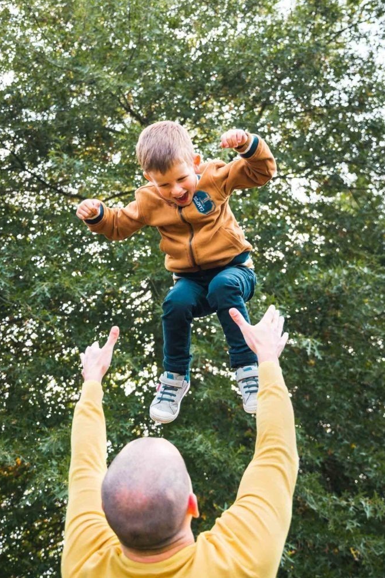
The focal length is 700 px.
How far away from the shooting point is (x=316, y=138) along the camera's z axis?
27.7 feet

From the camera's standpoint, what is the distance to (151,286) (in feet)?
23.8

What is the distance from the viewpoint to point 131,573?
158 cm

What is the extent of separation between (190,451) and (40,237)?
9.10 feet

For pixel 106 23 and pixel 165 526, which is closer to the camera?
pixel 165 526

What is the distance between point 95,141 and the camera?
880 cm

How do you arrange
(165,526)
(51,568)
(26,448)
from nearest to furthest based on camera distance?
1. (165,526)
2. (26,448)
3. (51,568)

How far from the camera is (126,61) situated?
7.56 metres

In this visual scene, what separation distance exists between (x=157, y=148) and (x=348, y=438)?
5.51m

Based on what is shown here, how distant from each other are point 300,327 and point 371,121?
9.09 ft

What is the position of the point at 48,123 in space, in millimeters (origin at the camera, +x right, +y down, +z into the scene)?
(-1692, -1951, 8243)

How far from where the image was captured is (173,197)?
2.87 meters

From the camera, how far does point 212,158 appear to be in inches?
253

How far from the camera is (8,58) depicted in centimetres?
823

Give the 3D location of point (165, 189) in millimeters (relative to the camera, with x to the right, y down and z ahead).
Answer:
(-107, -398, 2815)

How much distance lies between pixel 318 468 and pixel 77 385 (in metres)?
2.70

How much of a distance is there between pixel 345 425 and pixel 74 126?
4649 mm

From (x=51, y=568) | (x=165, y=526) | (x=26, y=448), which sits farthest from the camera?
(x=51, y=568)

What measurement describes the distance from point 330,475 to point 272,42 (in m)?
4.90

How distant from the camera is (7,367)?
696 centimetres

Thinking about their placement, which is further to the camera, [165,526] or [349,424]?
[349,424]

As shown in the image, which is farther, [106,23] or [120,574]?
[106,23]

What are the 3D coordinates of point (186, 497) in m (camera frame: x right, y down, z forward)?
(-0.01, 0.48, 1.61)
